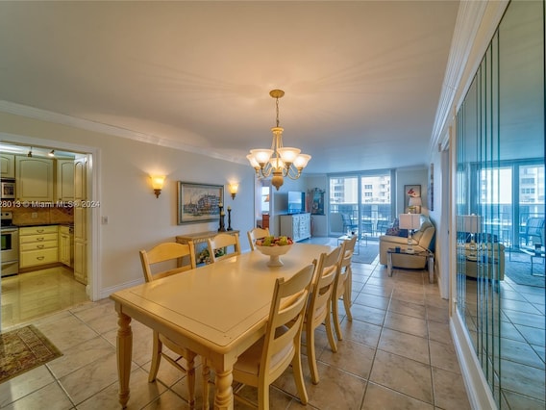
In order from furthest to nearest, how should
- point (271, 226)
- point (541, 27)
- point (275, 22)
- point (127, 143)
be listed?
point (271, 226), point (127, 143), point (275, 22), point (541, 27)

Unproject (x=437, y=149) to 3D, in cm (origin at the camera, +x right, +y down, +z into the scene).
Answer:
(265, -89, 350)

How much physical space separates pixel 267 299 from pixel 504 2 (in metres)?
1.90

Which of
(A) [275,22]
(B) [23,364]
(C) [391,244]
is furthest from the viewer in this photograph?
(C) [391,244]

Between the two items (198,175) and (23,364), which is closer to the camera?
(23,364)

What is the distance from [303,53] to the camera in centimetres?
162

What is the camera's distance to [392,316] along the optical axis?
2.62 metres

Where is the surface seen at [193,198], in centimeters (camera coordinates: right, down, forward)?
(-149, -12, 440)

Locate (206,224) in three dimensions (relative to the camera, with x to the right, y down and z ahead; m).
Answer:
(-1.34, 0.40, 4.69)

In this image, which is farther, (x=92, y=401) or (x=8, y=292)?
(x=8, y=292)

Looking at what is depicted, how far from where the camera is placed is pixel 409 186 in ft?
23.2

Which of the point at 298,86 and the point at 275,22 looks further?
the point at 298,86

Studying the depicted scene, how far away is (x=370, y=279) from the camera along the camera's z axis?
151 inches

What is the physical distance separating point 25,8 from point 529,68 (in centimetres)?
249

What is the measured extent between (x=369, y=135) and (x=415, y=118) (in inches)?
31.1

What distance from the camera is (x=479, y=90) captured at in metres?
1.38

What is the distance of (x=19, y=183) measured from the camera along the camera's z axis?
14.6 ft

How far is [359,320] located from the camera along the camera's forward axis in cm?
257

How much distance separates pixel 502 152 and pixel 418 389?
1.69 metres

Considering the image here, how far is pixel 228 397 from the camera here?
1035 mm

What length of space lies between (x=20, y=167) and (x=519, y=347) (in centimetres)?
686

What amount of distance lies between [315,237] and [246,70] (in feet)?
24.0

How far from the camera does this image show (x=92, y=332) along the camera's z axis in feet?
8.17
